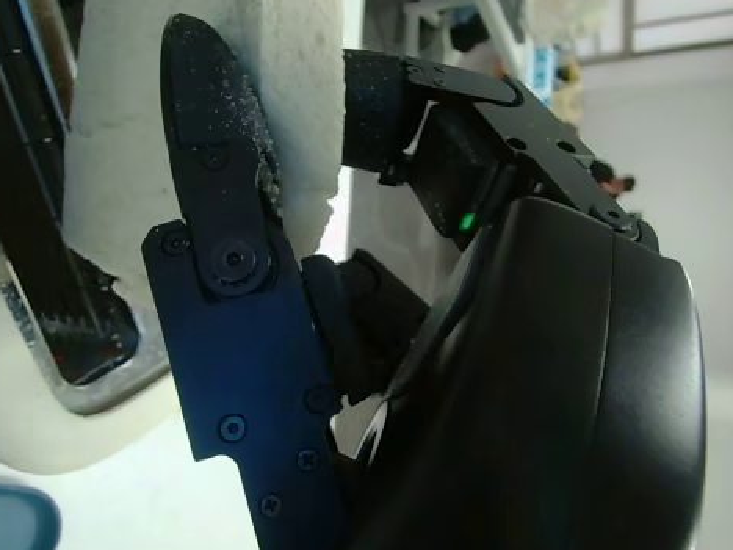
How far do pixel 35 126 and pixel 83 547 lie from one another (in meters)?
0.29

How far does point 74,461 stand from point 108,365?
0.106 feet

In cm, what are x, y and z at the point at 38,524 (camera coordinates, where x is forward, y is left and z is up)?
(27.7, 20.1, -15.3)

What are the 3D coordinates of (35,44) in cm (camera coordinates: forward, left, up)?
(14.7, 10.1, 7.0)

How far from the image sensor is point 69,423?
14.6cm

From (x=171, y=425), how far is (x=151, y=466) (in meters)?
0.03

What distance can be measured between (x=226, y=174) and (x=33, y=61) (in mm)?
117

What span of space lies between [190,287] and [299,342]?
0.02 meters

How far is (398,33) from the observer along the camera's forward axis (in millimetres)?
2100

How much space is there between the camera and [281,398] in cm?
7.0

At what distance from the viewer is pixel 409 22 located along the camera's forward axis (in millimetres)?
2141

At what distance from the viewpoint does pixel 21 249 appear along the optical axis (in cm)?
14.5

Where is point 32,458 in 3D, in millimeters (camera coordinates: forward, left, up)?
(139, 102, -56)

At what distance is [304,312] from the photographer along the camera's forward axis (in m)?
0.07

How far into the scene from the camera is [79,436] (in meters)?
0.15

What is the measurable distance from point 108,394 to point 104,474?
8.09 inches

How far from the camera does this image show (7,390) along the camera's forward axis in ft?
0.43

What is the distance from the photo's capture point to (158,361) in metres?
0.18
